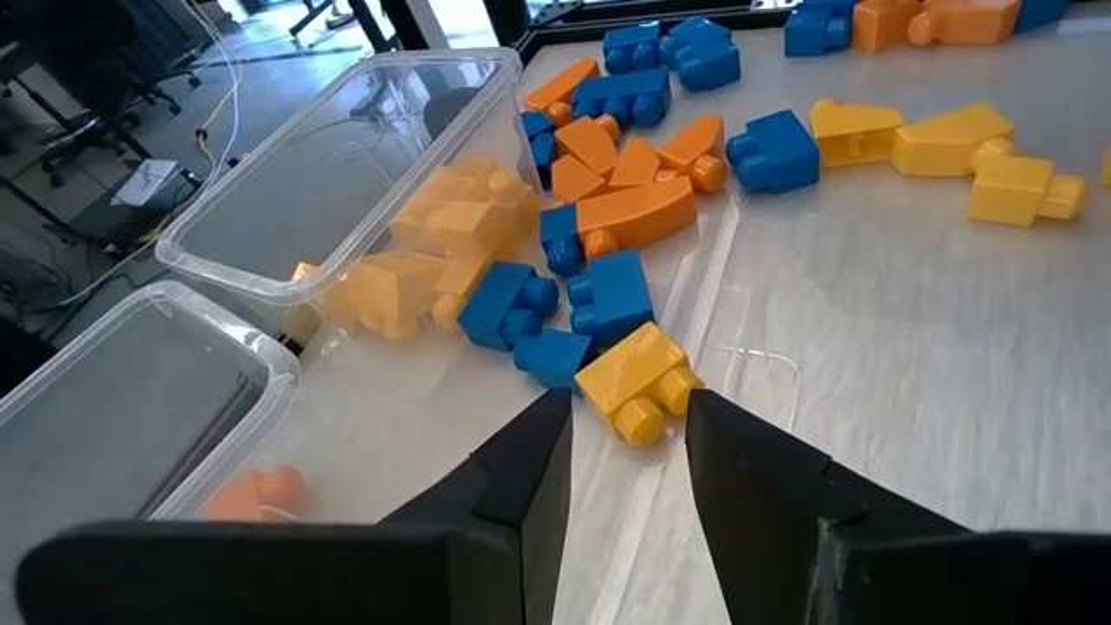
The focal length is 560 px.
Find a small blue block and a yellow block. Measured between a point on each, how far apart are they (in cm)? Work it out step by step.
Small blue block: pixel (608, 289), depth ≈ 39.8 cm
Yellow block: pixel (637, 379), depth ≈ 34.2 cm
Gap across the image ≈ 5.9 cm
Depth gap = 39.8 − 34.2 = 5.6 cm
Distance = √(gap across the image² + depth gap²) = √(5.9² + 5.6²) = 8.1 cm
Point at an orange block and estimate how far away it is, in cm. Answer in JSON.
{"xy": [691, 153], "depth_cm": 46.5}
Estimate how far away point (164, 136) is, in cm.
344.3
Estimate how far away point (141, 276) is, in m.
2.432
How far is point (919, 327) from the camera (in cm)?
34.5
